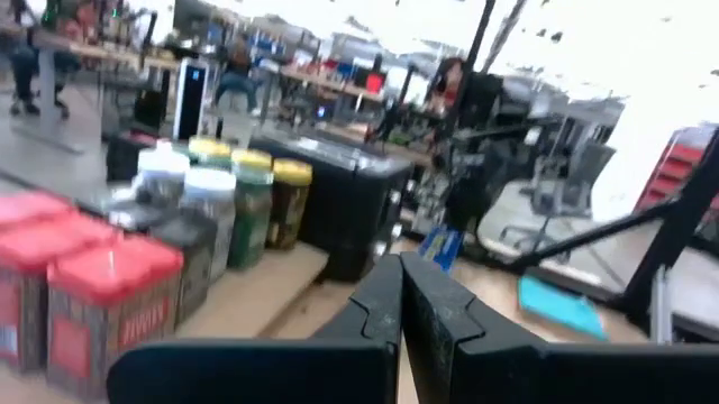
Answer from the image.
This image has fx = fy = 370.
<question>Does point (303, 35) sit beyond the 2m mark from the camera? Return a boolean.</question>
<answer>True</answer>
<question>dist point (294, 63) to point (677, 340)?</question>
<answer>4.46m.</answer>
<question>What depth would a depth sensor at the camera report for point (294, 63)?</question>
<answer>4.42m.</answer>
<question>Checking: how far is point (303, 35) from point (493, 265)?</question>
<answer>4.30m.</answer>
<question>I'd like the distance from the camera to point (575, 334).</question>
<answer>0.56m.</answer>
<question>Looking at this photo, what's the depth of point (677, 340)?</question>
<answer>0.68m.</answer>
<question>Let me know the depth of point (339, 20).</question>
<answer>4.27m.</answer>
